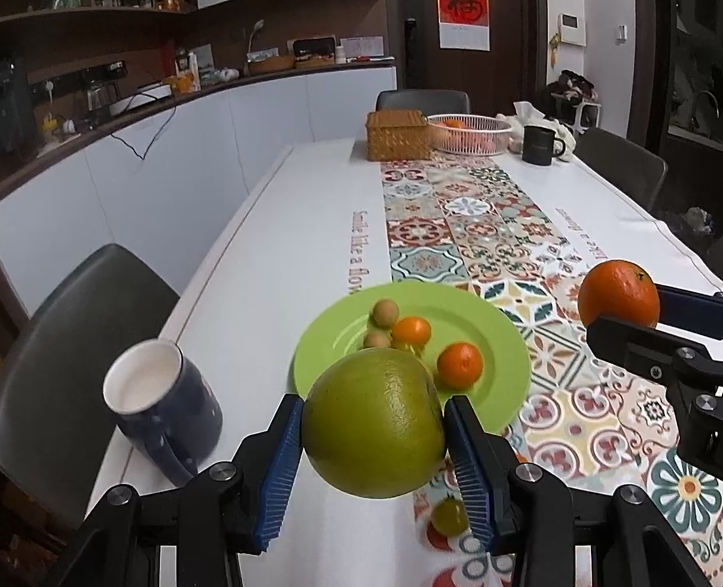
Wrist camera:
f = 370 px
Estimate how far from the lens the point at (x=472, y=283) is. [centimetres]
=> 44.2 cm or so.
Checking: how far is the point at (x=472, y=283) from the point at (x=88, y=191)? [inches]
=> It comes to 39.0 in.
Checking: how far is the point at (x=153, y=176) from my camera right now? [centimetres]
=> 107.7 cm or so.
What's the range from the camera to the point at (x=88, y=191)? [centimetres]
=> About 76.8 cm.
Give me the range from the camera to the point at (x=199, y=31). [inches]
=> Somewhere near 64.6 in.
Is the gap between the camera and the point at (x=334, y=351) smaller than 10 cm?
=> no
